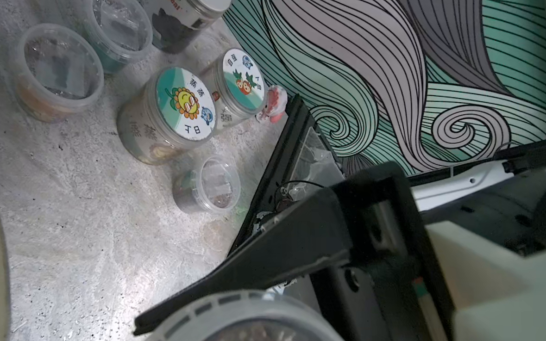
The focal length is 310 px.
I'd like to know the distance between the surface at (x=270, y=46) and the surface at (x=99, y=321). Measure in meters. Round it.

Estimated: 0.53 m.

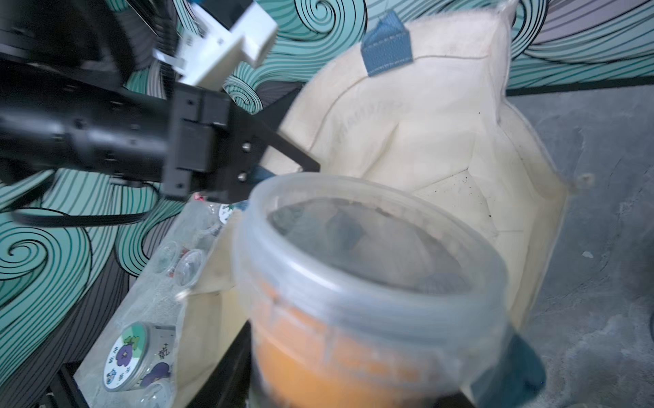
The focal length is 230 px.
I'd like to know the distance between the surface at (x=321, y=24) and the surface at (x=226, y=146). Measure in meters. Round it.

Estimated: 0.42 m.

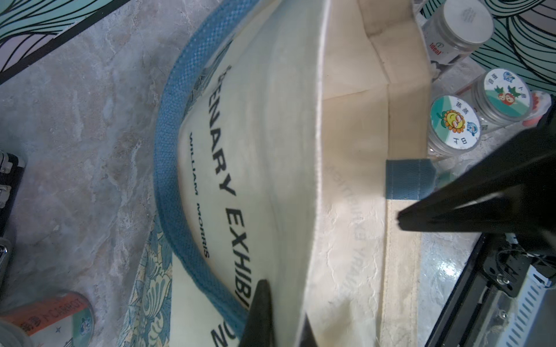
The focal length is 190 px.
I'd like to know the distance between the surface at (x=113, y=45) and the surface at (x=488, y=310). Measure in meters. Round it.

Estimated: 0.71 m.

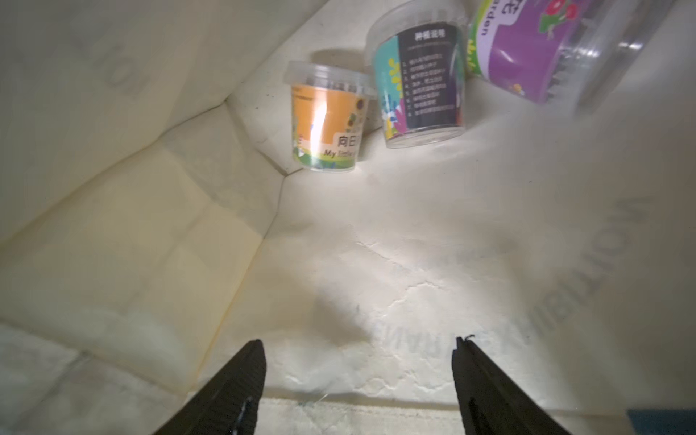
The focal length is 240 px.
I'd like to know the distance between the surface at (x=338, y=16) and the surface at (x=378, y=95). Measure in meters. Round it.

Estimated: 0.07 m.

